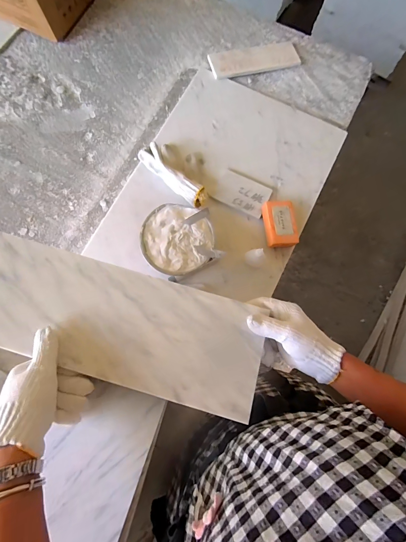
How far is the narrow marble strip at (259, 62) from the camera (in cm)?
70.4
